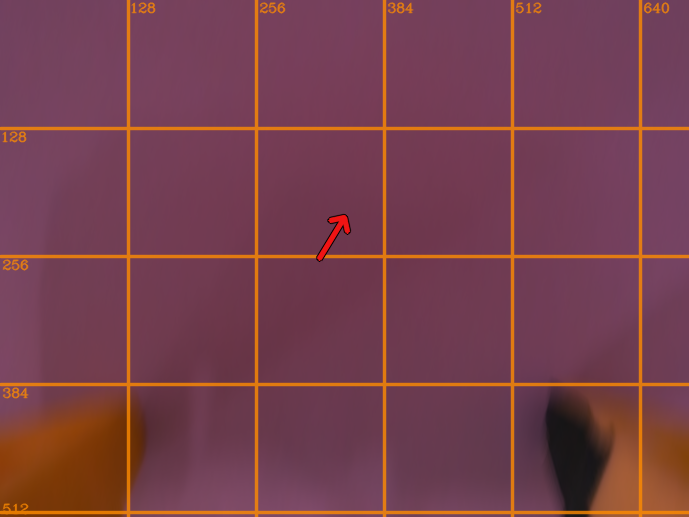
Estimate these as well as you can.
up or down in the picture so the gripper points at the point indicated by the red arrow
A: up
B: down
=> A
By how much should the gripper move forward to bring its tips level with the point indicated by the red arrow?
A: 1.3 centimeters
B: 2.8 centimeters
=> A
